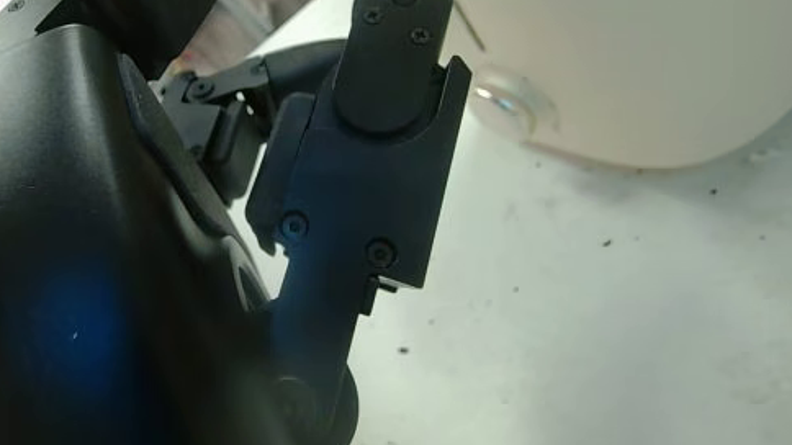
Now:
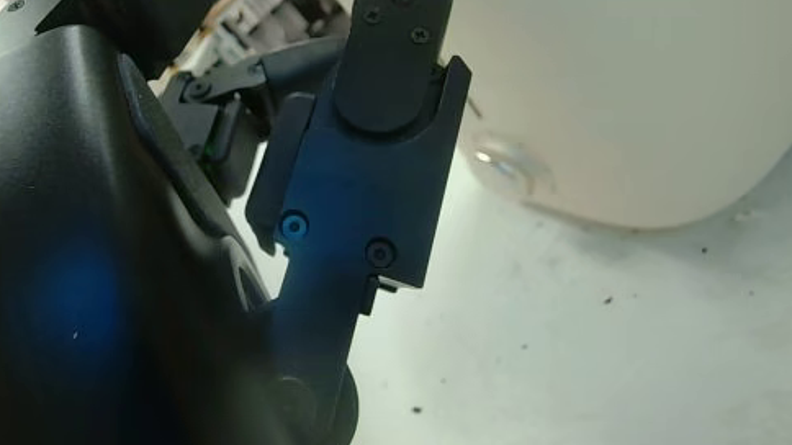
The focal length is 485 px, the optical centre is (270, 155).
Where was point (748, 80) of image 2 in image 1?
[780, 5]
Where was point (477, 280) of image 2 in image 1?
[470, 222]
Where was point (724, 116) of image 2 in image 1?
[750, 46]
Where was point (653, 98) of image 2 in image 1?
[675, 25]
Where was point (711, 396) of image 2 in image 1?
[711, 344]
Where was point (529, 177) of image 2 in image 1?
[531, 114]
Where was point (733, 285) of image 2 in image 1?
[743, 228]
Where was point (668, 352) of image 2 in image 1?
[668, 297]
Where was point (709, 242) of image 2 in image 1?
[719, 183]
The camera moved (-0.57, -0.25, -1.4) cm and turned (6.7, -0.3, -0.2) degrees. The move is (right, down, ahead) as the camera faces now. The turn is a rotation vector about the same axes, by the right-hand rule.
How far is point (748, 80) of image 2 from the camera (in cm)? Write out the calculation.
Same point in image 1: (780, 5)
Lens distortion: too large to triangulate
Estimated depth ≈ 15.2 cm
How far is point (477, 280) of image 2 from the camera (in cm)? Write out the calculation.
Same point in image 1: (470, 222)
Lens distortion: small
Corrected for the turn = (470, 222) rotated by (-6.7, 0.3, 0.2) degrees = (477, 282)
Disparity in y = 282 − 280 = 2 px, too small to triangulate
Estimated depth ≈ 23.6 cm
